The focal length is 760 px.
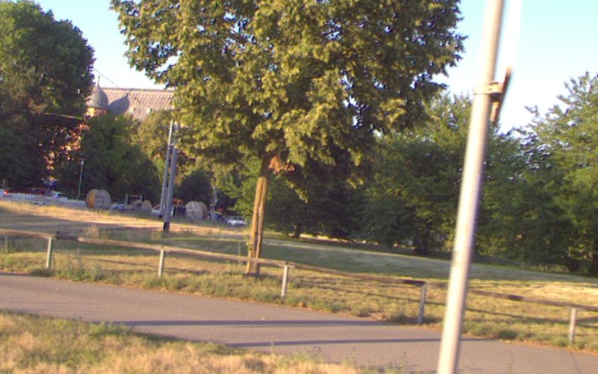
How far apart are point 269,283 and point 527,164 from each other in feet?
87.6

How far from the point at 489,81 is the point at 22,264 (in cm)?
1167

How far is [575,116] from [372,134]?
25156mm

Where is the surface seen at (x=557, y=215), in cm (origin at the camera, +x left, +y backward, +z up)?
(-1169, -3495, -130)

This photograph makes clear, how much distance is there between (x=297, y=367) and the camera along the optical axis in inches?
294

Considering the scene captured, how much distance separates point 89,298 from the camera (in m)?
11.0

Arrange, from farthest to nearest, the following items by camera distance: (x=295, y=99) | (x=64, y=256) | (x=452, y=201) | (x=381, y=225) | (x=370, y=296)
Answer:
(x=381, y=225), (x=452, y=201), (x=64, y=256), (x=370, y=296), (x=295, y=99)

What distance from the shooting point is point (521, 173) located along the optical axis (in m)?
38.2

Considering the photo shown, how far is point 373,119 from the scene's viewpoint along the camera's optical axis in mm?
15051

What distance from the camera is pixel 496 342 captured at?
36.9 feet

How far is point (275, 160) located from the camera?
47.7 feet

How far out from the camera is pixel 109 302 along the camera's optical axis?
1068 cm

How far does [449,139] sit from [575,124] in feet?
23.8

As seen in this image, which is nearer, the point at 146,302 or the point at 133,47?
the point at 146,302

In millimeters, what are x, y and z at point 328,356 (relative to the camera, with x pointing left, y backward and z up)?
(-340, -8677, -1888)

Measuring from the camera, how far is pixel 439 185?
4260 centimetres

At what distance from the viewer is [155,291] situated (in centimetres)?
1279

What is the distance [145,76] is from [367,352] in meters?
8.64

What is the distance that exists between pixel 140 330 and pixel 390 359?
9.71 feet

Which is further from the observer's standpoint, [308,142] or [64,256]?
[64,256]

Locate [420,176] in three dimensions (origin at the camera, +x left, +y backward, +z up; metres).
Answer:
(-7.30, -46.17, 0.56)

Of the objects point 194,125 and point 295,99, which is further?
point 194,125

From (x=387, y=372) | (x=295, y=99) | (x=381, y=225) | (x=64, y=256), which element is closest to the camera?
(x=387, y=372)
